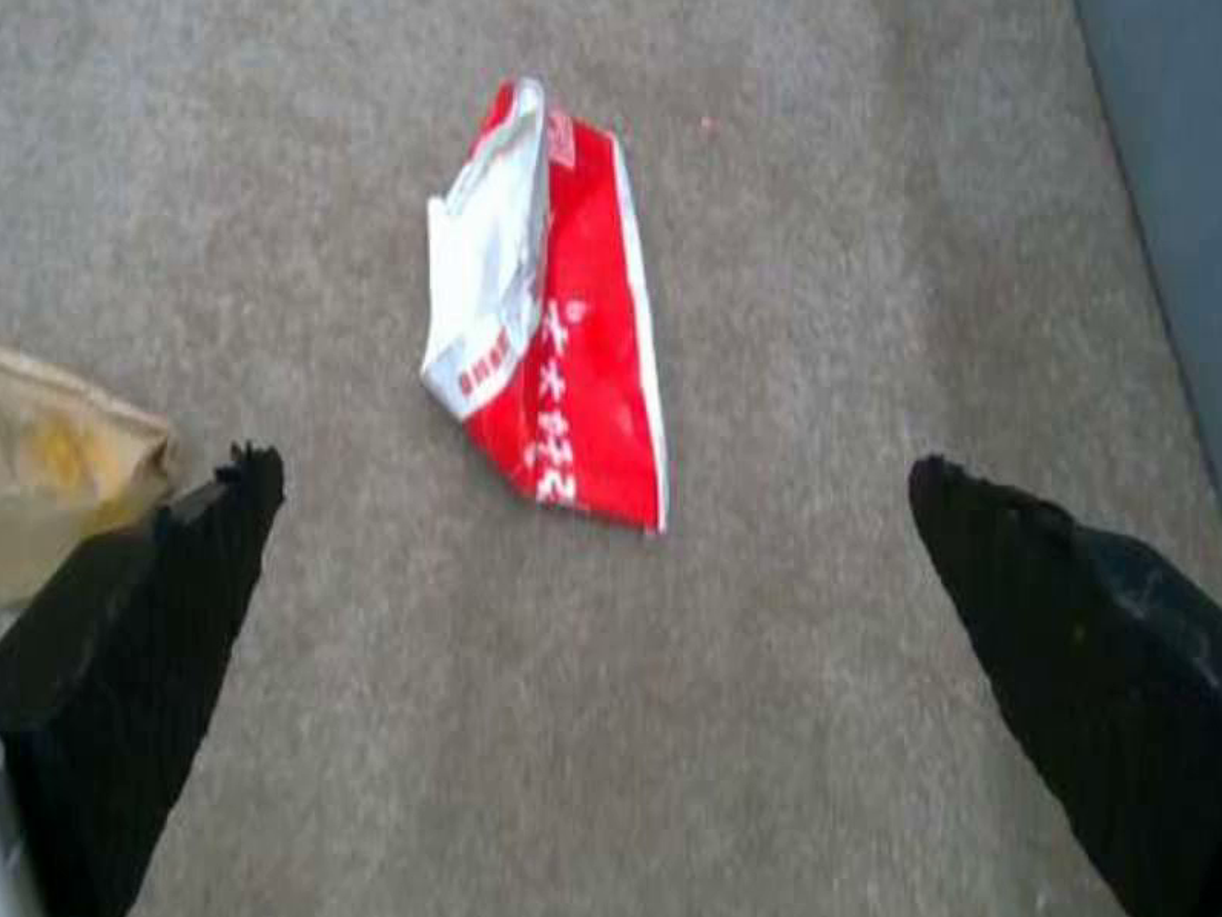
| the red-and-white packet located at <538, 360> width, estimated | 3.7 in. |
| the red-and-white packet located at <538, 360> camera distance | 11.3 in. |
